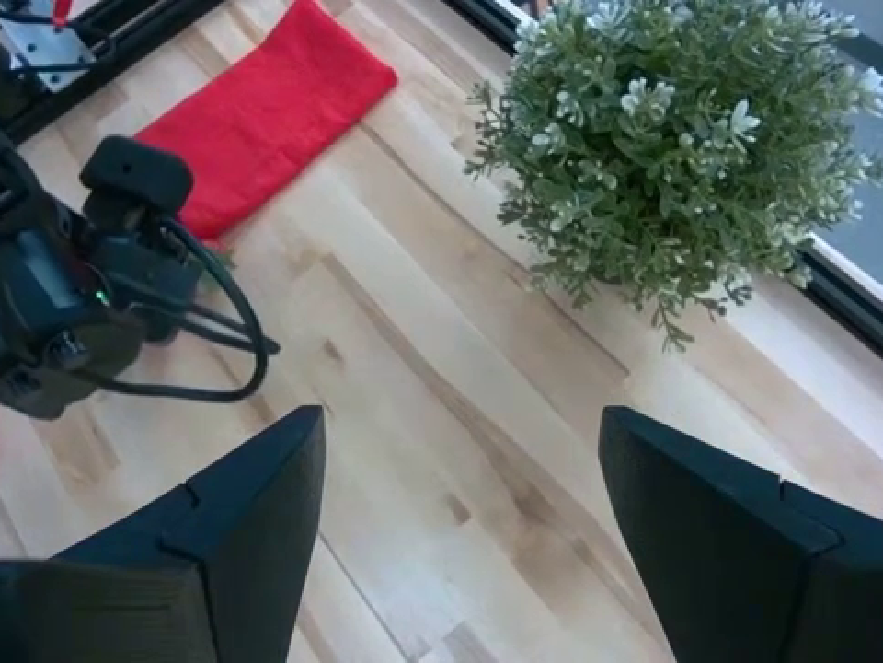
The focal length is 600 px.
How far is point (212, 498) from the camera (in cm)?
7.0
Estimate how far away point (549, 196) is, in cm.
29.1
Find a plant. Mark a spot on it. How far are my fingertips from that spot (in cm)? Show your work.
Where the fingertips would meet: pixel (478, 435), depth ≈ 10.9 cm
Plant: pixel (665, 126), depth ≈ 26.0 cm
Forward = object depth - fingertip depth = 26.0 - 10.9 = 15.1 cm
Right of the fingertips ≈ 9.7 cm
Down from the fingertips ≈ -10.9 cm
Distance = sqrt(forward^2 + right^2 + down^2) = sqrt(15.1^2 + 9.7^2 + (-10.9)^2) = 21.0 cm
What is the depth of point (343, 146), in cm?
51.0
